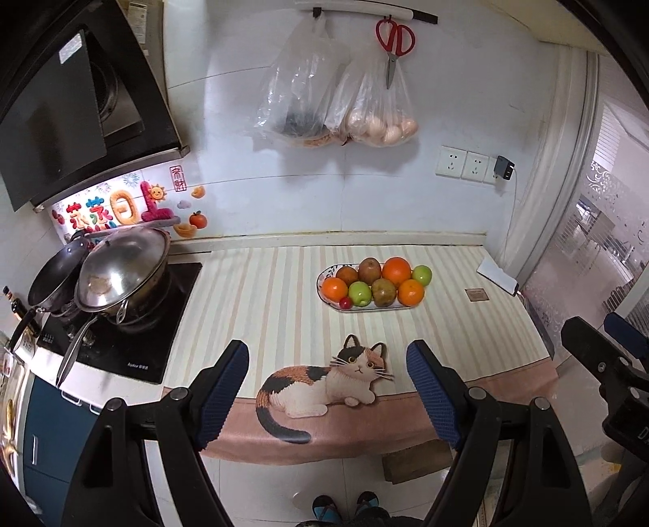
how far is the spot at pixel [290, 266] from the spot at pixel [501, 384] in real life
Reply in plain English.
Measured in 3D, the distance from the spot at pixel [501, 384] to the spot at pixel [290, 266] is 64.7 cm.
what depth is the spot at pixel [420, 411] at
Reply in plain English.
The distance from the camera to the spot at pixel [420, 411] is 41.6 cm.
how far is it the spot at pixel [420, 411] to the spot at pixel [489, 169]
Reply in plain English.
The real-world distance between the spot at pixel [420, 411] and the spot at pixel [489, 169] is approximately 71.0 cm.
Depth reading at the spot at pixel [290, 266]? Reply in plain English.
The camera depth at the spot at pixel [290, 266] is 71.5 cm.
